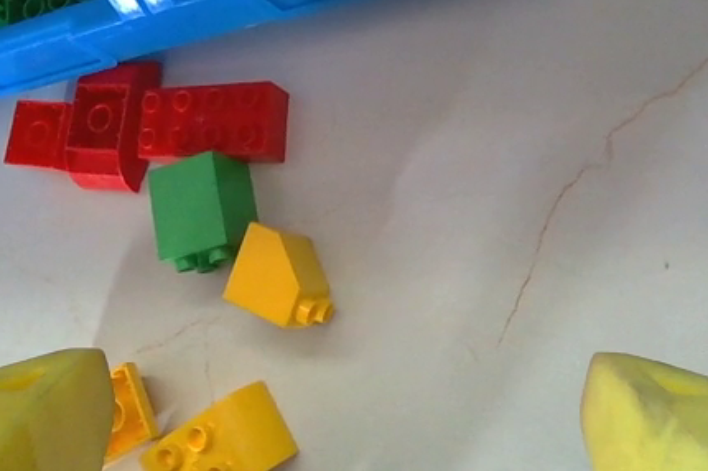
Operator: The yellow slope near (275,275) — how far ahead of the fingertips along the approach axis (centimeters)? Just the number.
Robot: 12.4
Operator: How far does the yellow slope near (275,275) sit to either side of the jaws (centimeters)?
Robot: 2.6 to the left
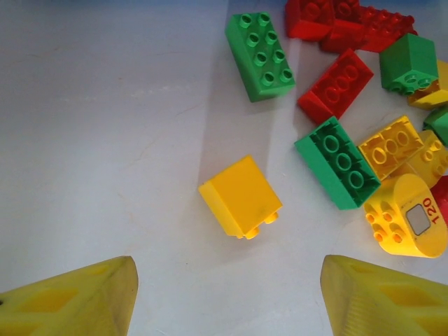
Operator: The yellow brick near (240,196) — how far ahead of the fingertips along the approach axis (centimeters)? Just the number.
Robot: 6.8
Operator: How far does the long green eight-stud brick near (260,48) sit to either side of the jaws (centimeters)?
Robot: 2.4 to the right
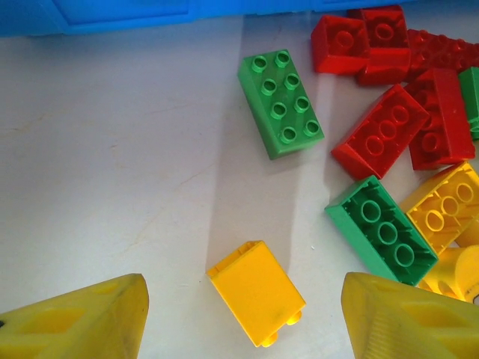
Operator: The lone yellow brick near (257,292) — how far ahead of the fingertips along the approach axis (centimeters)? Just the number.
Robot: 3.3
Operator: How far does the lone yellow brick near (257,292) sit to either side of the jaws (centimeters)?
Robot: 0.6 to the right
